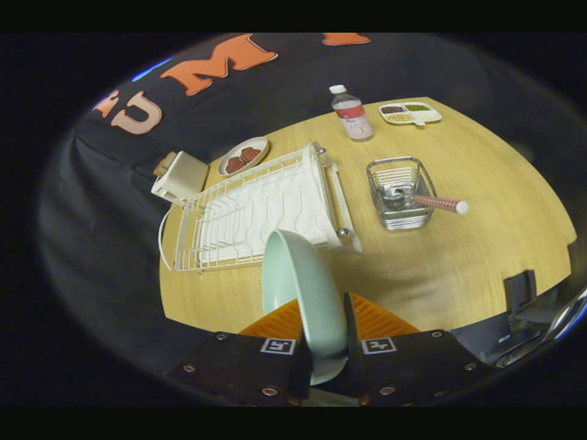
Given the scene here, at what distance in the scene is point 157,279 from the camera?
2.159 ft

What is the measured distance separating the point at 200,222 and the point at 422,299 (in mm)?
575

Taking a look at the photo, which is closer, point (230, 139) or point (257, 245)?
point (257, 245)

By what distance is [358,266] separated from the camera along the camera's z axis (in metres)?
0.29

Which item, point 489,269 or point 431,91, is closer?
point 489,269

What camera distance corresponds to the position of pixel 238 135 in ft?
2.13

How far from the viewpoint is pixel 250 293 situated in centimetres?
37.1

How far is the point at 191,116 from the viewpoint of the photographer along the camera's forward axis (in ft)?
1.78

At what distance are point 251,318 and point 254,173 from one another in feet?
1.34

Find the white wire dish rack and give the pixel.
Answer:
(259, 211)

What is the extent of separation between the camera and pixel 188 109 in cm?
51.0

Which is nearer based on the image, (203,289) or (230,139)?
(203,289)

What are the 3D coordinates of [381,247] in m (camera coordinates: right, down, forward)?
(0.137, 0.050, 0.288)

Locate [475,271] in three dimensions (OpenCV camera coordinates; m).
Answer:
(0.257, 0.084, 0.189)

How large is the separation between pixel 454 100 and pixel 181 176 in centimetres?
95.1

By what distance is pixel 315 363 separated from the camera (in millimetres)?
78

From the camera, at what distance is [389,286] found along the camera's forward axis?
0.25m

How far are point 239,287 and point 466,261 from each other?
0.42m

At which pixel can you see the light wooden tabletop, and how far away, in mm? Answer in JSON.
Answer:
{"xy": [477, 263], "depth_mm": 192}

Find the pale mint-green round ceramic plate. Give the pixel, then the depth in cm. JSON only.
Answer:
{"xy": [302, 293], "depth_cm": 9.7}

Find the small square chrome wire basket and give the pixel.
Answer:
[397,189]
